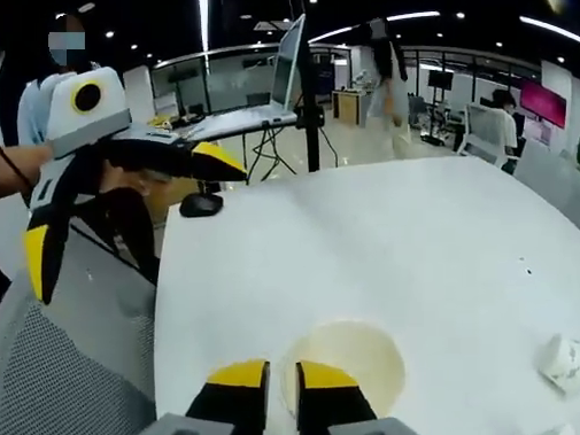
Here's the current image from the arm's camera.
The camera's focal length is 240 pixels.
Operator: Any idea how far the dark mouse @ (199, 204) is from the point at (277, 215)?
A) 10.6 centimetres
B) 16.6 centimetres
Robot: B)
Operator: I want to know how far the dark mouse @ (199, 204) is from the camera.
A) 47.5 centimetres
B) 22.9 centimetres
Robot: A)
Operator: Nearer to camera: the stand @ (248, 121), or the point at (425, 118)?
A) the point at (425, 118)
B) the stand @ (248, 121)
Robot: B)
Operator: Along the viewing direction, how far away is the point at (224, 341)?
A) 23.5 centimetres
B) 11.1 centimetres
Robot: A)
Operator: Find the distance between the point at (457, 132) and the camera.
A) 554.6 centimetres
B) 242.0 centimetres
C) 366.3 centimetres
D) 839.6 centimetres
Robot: C)
